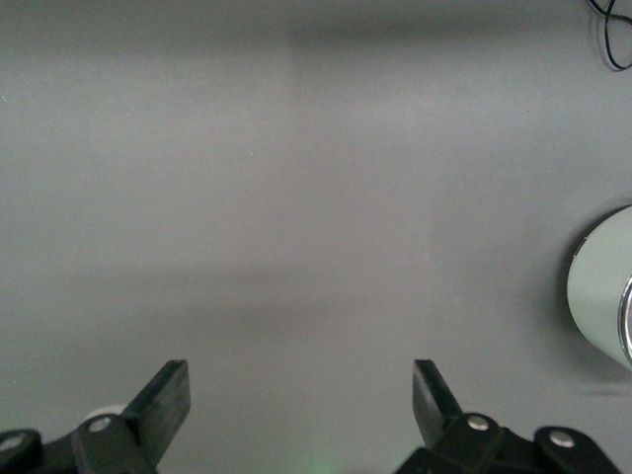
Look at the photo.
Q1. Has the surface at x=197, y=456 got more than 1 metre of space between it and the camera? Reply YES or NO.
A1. NO

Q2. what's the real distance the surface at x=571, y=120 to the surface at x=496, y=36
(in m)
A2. 0.161

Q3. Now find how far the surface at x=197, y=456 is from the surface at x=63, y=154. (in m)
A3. 0.565

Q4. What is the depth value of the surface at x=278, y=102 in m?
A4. 0.558

